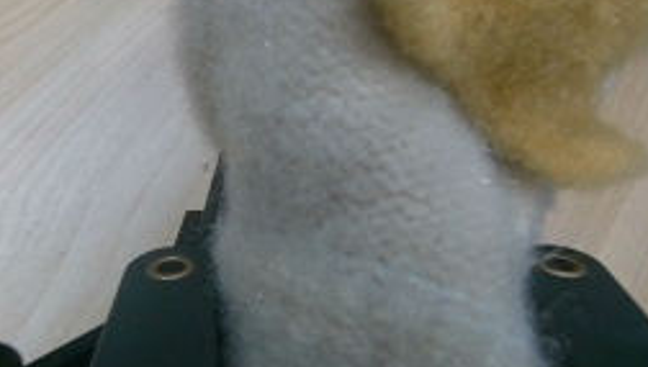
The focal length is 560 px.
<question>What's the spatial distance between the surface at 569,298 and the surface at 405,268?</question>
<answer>Looks like 26 mm.</answer>
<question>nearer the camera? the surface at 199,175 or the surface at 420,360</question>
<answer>Pretty sure it's the surface at 420,360.</answer>
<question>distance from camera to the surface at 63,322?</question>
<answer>185 mm from the camera.</answer>
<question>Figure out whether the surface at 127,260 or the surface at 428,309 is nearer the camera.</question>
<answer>It's the surface at 428,309.</answer>
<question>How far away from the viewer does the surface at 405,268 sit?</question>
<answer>Around 63 mm.</answer>
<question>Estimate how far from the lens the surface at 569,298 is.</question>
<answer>Its depth is about 74 mm.</answer>
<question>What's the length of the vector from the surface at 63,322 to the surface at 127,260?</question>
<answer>They're about 30 mm apart.</answer>
